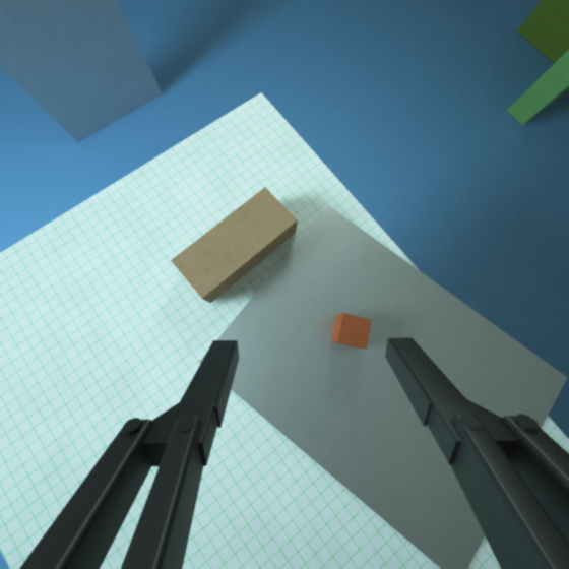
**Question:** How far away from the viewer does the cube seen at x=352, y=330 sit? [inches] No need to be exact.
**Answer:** 14 inches

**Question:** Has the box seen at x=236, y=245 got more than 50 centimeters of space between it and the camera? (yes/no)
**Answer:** no

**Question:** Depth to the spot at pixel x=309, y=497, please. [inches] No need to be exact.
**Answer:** 14 inches

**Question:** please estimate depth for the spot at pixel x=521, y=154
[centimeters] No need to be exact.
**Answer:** 130 centimeters

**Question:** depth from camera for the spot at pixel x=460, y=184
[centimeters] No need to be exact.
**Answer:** 125 centimeters

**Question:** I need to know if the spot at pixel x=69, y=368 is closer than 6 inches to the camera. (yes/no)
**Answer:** no

